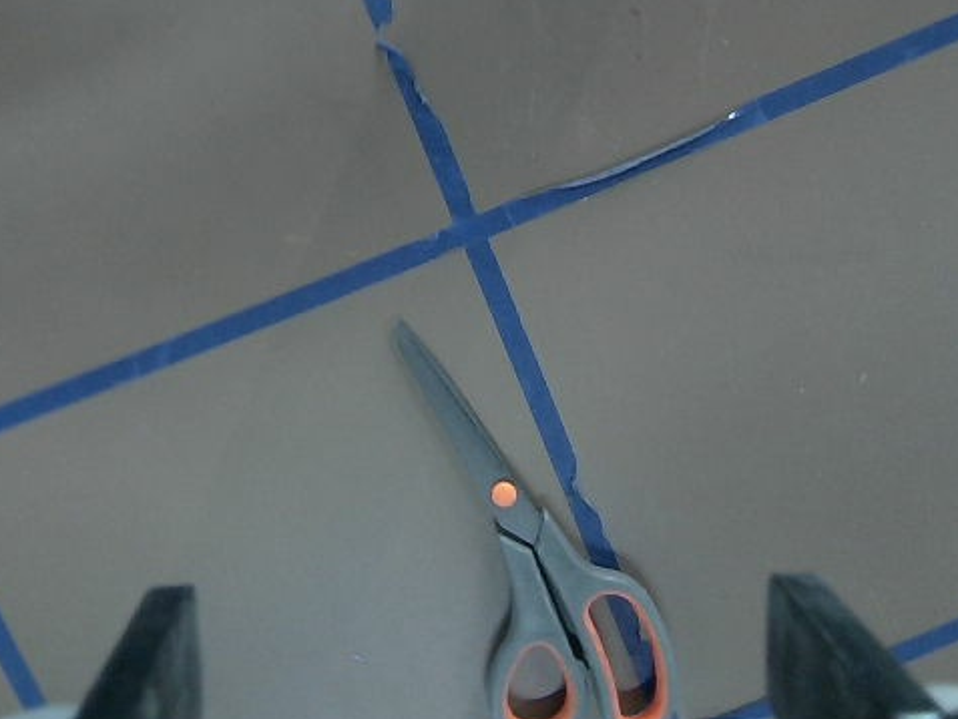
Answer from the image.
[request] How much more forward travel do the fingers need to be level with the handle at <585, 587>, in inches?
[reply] 8.0
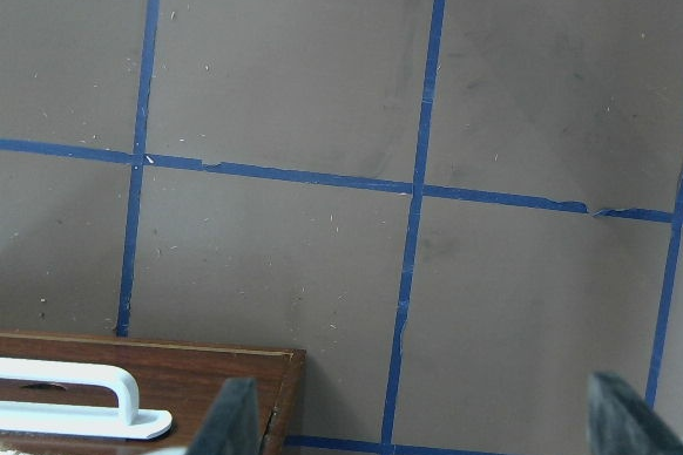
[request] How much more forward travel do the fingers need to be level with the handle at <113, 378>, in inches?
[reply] 7.3
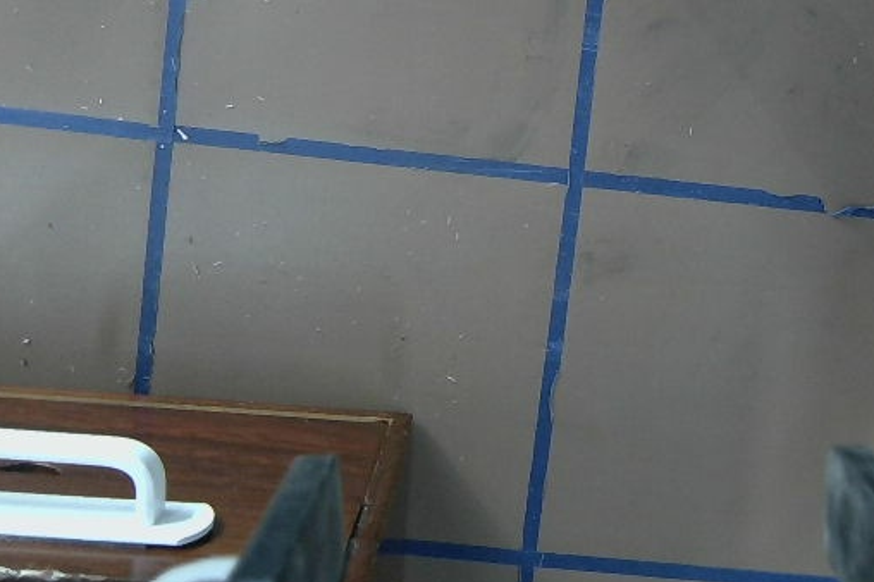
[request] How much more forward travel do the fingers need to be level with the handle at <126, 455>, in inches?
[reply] 7.3
